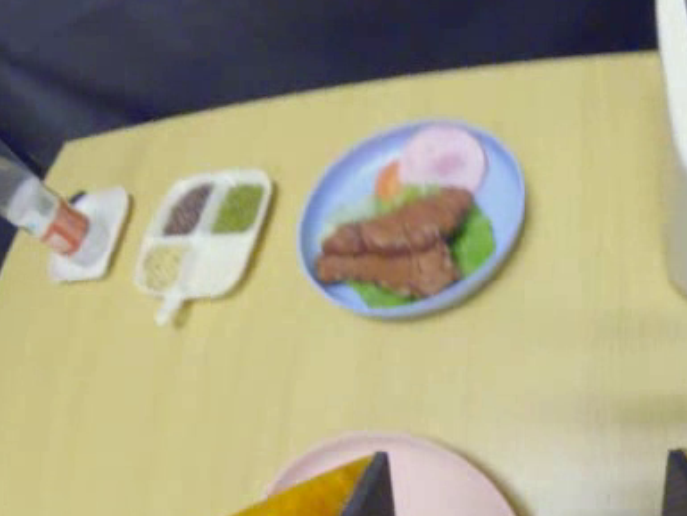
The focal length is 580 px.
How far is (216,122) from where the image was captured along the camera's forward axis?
2.399 ft

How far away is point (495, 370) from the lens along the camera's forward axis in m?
0.402

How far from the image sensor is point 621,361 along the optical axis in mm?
361

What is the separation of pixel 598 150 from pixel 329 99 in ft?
1.082

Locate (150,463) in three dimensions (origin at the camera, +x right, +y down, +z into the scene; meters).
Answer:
(-0.196, 0.214, 0.485)

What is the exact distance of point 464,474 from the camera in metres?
0.349

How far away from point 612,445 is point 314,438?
8.74 inches

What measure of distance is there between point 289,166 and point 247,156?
0.073 meters

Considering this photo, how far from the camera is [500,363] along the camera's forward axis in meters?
0.402

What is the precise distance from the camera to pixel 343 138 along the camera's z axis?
60.9 centimetres

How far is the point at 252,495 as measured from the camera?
1.397 feet

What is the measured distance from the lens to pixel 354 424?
42.5 centimetres

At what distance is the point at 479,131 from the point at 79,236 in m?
0.482

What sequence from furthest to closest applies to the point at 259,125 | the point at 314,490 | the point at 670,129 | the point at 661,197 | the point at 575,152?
the point at 259,125, the point at 575,152, the point at 661,197, the point at 670,129, the point at 314,490

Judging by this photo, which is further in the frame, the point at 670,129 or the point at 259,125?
the point at 259,125

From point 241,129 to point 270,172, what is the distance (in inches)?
4.41

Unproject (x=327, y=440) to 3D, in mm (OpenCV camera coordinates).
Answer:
(-21, 159, 426)

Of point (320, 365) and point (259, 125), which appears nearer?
point (320, 365)

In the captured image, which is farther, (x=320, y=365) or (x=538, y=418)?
(x=320, y=365)

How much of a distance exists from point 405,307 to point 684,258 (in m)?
0.201

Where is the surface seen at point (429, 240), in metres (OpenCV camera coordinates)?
(0.066, -0.016, 0.439)

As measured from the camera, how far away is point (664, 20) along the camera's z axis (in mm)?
310

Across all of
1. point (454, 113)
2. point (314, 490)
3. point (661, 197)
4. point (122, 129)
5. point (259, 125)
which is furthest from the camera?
point (122, 129)
